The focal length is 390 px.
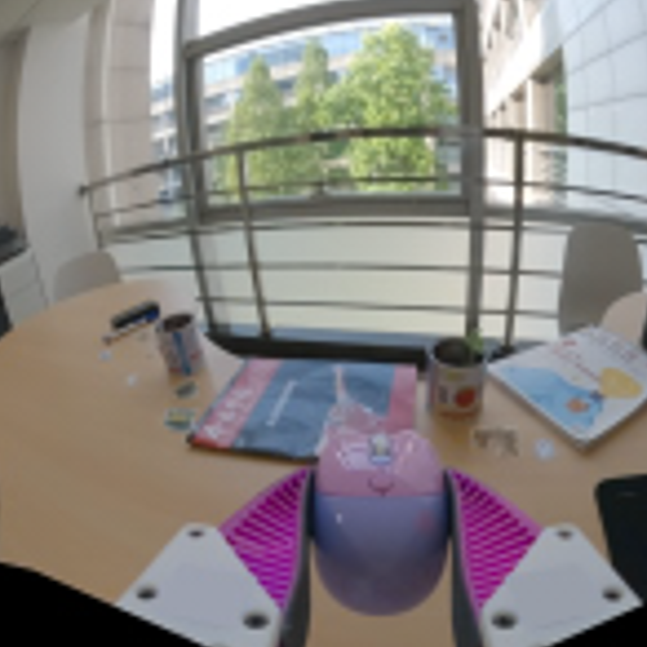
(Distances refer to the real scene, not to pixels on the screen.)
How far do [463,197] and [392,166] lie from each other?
349 millimetres

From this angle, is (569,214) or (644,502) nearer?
(644,502)

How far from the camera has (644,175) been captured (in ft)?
3.93

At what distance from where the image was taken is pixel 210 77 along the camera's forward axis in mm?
1760

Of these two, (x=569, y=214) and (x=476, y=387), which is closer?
(x=476, y=387)

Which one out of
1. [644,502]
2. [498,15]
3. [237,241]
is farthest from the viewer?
[237,241]

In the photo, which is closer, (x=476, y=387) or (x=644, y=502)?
(x=644, y=502)

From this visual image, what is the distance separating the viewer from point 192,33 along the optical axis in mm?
1646

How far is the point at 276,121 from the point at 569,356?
173.4 centimetres

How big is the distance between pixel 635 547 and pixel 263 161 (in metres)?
1.96

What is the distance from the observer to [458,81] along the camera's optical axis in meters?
1.40

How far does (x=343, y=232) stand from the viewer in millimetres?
1820

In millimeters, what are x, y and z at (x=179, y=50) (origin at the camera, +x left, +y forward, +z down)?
(879, 1653, -1520)

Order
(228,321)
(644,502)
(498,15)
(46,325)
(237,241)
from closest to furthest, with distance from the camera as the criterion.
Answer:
(644,502) < (46,325) < (498,15) < (237,241) < (228,321)

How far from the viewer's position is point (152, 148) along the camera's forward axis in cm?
209.8

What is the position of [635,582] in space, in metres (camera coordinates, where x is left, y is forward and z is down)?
(-0.264, 0.190, 0.233)

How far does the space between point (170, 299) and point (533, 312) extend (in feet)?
4.94

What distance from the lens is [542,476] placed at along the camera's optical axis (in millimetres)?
343

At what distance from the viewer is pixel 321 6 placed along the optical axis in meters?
1.40

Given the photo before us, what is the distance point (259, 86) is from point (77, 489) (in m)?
1.93

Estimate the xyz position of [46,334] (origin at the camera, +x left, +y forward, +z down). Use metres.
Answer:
(0.792, 0.877, 0.025)

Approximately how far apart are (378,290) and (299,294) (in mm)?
424

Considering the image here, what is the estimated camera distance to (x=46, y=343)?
82.5 cm
